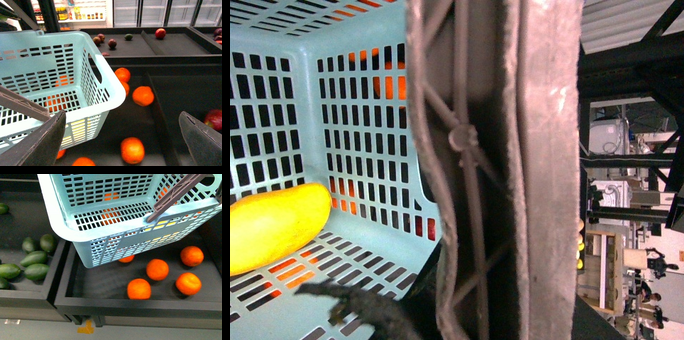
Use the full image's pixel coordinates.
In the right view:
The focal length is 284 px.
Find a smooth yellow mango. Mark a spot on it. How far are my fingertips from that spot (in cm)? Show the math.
Where the fingertips would meet: pixel (481, 233), depth ≈ 10.2 cm
Smooth yellow mango: pixel (272, 225), depth ≈ 25.5 cm
Forward = object depth - fingertip depth = 25.5 - 10.2 = 15.3 cm
Right of the fingertips ≈ -17.6 cm
Down from the fingertips ≈ 2.6 cm
Straight-line distance = √(forward² + right² + down²) = √(15.3² + (-17.6)² + 2.6²) = 23.5 cm
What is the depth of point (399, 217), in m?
0.299
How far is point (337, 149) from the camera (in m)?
0.312
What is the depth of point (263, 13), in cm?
22.0
